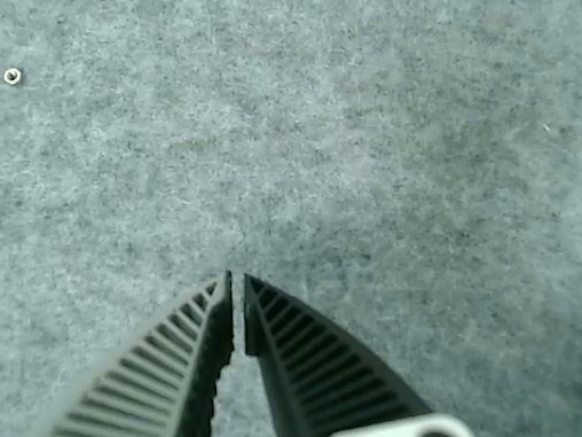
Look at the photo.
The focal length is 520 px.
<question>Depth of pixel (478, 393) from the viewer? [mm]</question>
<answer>Looks like 158 mm.</answer>
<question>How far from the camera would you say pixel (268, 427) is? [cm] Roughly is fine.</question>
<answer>15 cm from the camera.</answer>
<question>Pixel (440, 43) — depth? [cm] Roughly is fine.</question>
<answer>Roughly 18 cm from the viewpoint.</answer>
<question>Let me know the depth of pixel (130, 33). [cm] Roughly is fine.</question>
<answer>18 cm from the camera.</answer>
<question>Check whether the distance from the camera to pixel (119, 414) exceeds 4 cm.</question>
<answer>yes</answer>
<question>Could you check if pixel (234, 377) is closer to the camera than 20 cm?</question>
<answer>yes</answer>
